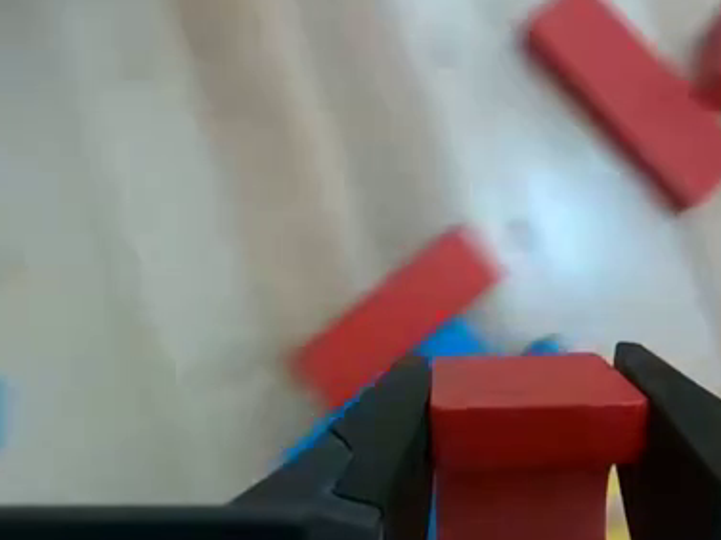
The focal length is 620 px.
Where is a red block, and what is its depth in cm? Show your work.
Position in the image: (672, 136)
Opposite edges: (547, 2), (717, 184)
Apparent span = √((717 - 547)² + (184 - 2)²) = 249 px
True span ≈ 8.9 cm
Depth = focal length · true span / apparent span = 620 · 8.9 / 249 = 22.2 cm
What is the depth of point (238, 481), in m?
0.222
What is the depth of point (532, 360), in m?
0.102
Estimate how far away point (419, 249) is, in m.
0.229
